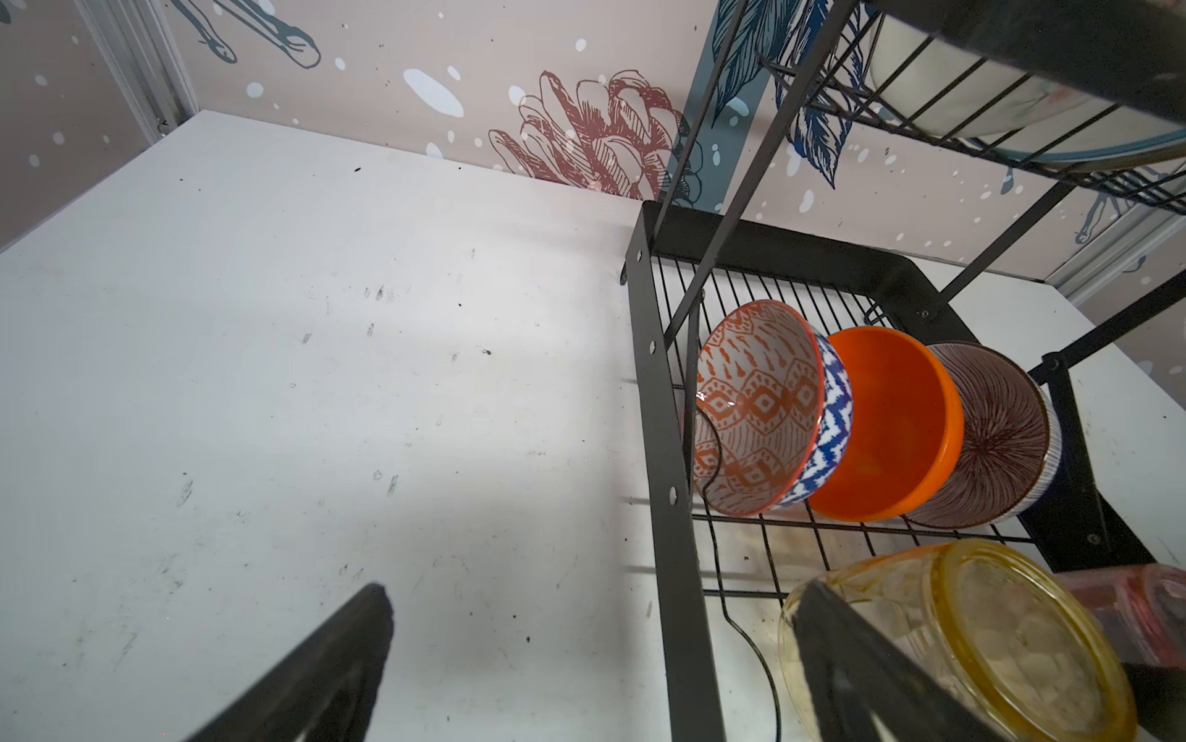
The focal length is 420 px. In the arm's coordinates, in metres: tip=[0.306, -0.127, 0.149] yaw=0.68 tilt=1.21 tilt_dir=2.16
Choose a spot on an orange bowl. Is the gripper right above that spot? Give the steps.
Orange bowl: at (895, 467)
Spot straight below the gripper: (520, 689)
Gap right in the picture ~ 0.191 m
Gap up in the picture ~ 0.086 m
Picture right, in the arm's axes = (cos(yaw), sin(yaw)) = (cos(0.68), sin(0.68)) = (0.778, 0.629)
Picture up, in the arm's axes = (-sin(yaw), cos(yaw)) = (-0.629, 0.778)
Move = gap right * picture right + gap up * picture up = 0.191 * (0.778, 0.629) + 0.086 * (-0.629, 0.778) = (0.095, 0.187) m
Target = tip + move = (0.306, -0.127) + (0.095, 0.187) = (0.401, 0.060) m
Length of the move = sqrt(0.095**2 + 0.187**2) = 0.210 m
Lined up (within 0.02 m)? 0.210 >= 0.02, so no
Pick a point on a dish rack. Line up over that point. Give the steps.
Dish rack: at (706, 261)
Spot straight below the gripper: (520, 689)
Gap right in the picture ~ 0.067 m
Gap up in the picture ~ 0.156 m
Picture right, in the arm's axes = (cos(yaw), sin(yaw)) = (cos(0.68), sin(0.68)) = (0.778, 0.629)
Picture up, in the arm's axes = (-sin(yaw), cos(yaw)) = (-0.629, 0.778)
Move = gap right * picture right + gap up * picture up = 0.067 * (0.778, 0.629) + 0.156 * (-0.629, 0.778) = (-0.046, 0.164) m
Target = tip + move = (0.306, -0.127) + (-0.046, 0.164) = (0.260, 0.037) m
Length of the move = sqrt((-0.046)**2 + 0.164**2) = 0.170 m
Already lined up (within 0.02 m)? 0.170 >= 0.02, so no
